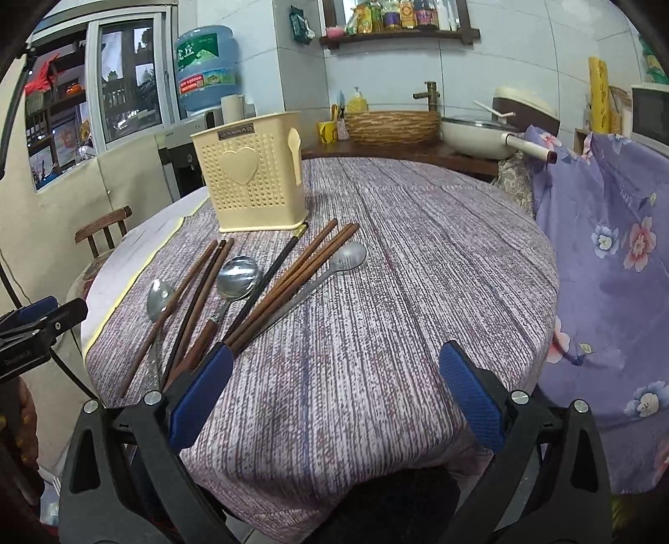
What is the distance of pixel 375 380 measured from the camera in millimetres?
148

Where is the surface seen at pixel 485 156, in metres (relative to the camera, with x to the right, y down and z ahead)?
(0.465, -0.353, 0.644)

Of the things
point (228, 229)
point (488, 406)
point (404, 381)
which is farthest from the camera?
point (228, 229)

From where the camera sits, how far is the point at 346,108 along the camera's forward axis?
106.3 cm

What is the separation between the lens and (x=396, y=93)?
98.5 centimetres

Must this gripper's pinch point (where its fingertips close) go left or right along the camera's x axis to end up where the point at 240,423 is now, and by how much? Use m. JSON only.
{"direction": "left", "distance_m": 0.058}

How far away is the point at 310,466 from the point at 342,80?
141.4cm

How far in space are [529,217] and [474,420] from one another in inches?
15.03

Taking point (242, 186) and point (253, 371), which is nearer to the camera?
point (253, 371)

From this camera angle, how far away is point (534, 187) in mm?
551

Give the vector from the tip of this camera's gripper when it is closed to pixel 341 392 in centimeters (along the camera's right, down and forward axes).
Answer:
(0.3, 3.7, 1.4)

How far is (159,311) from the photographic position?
205 mm

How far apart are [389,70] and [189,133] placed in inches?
36.62

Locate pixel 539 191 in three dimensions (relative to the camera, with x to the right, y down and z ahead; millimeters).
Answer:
(581, -223, 537)

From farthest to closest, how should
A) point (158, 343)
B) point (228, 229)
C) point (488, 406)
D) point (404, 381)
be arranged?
1. point (228, 229)
2. point (158, 343)
3. point (404, 381)
4. point (488, 406)

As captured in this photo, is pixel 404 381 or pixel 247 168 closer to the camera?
pixel 404 381

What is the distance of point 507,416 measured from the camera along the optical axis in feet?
0.19

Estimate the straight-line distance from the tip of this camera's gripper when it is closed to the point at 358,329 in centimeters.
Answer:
5.9

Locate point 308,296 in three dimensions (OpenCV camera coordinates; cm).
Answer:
(-2.3, 2.3, 22.1)

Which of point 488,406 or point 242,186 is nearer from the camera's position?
point 488,406

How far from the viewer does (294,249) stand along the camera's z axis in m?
0.29

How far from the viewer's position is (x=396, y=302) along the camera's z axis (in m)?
0.20

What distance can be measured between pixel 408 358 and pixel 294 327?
88 millimetres

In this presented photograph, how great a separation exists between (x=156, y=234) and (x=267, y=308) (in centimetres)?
35.1

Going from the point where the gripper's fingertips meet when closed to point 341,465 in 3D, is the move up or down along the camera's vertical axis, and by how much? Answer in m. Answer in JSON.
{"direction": "down", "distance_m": 0.064}

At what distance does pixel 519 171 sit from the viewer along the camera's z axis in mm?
598

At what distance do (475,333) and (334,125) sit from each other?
116.4 centimetres
